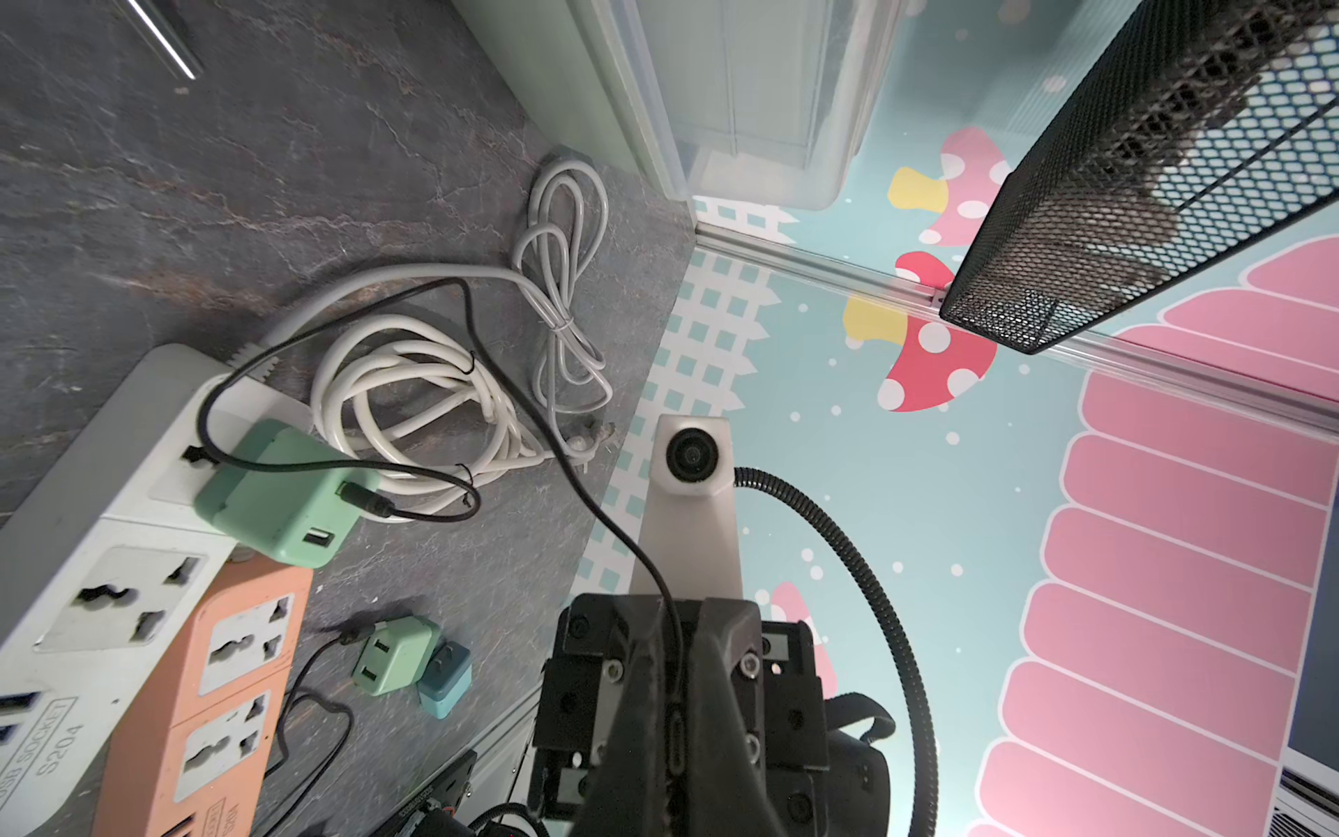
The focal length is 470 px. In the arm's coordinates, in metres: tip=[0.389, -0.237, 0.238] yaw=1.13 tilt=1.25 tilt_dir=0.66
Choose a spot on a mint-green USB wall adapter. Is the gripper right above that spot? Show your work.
Mint-green USB wall adapter: at (283, 492)
Spot straight below the gripper: (1, 369)
Error right in the picture ≈ 0.009 m
Error up in the picture ≈ -0.049 m
Picture right, in the arm's axes = (cos(yaw), sin(yaw)) = (cos(1.13), sin(1.13)) = (0.427, 0.904)
Picture up, in the arm's axes = (-sin(yaw), cos(yaw)) = (-0.904, 0.427)
Move = error right × picture right + error up × picture up = 0.009 × (0.427, 0.904) + (-0.049) × (-0.904, 0.427) = (0.048, -0.013) m
New position = tip + move = (0.389, -0.237) + (0.048, -0.013) = (0.437, -0.250) m
Length of the move = √(0.048² + (-0.013)²) = 0.050 m
Lined up (within 0.02 m)? 0.050 ≥ 0.02, so no
